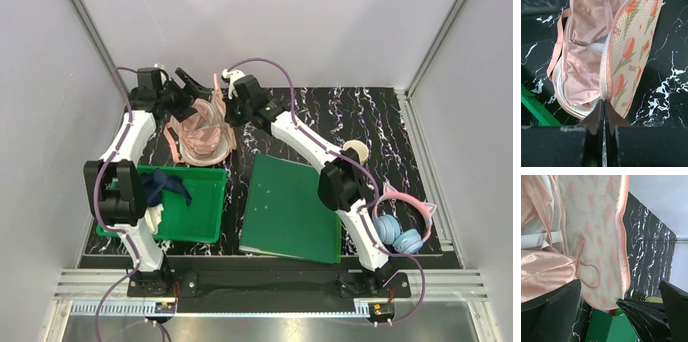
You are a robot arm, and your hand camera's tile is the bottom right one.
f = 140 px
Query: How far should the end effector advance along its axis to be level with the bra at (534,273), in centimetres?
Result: about 6.6 cm
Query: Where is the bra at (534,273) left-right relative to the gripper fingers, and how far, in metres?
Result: 0.156 m left
